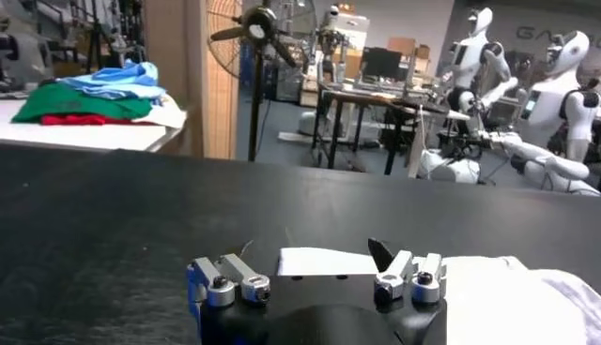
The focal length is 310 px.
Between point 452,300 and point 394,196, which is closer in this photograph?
point 452,300

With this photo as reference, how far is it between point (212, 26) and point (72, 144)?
1.08 m

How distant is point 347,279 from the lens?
176 millimetres

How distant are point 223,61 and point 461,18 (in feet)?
22.14

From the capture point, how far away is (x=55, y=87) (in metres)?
0.77

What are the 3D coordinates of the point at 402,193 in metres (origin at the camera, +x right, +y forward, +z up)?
(0.184, 0.559, -0.036)

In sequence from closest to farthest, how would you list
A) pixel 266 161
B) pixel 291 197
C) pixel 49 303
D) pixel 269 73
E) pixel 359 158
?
pixel 49 303
pixel 291 197
pixel 266 161
pixel 359 158
pixel 269 73

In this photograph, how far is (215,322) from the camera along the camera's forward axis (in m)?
0.15

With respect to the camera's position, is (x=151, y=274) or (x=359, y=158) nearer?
(x=151, y=274)

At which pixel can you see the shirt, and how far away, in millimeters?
(498, 301), 293 millimeters

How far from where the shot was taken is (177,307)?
0.879 feet

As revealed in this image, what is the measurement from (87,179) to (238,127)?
11.817 ft

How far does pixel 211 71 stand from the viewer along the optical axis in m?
1.75

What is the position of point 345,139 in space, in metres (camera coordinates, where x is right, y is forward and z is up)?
(0.552, 3.875, 0.434)

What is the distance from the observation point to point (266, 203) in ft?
1.53

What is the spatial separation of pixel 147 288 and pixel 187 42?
1.30 meters

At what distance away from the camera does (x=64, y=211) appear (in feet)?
1.25

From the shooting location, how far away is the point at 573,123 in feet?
5.00
